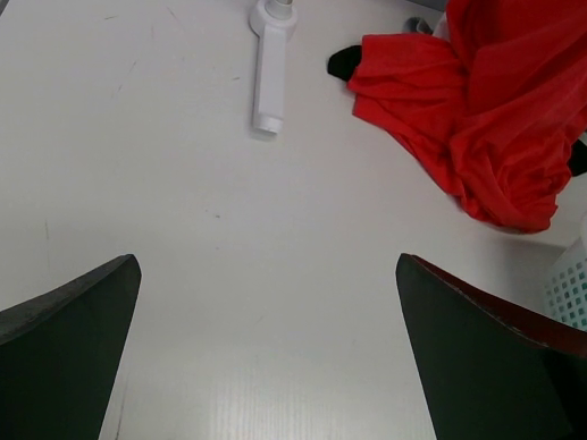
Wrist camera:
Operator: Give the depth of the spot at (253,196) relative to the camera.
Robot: 457 millimeters
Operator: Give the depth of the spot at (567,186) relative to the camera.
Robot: 617 millimeters
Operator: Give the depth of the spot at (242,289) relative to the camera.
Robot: 411 millimeters
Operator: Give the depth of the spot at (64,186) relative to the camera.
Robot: 400 millimeters
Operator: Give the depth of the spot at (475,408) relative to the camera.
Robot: 96 millimeters
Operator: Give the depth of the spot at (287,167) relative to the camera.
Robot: 487 millimeters
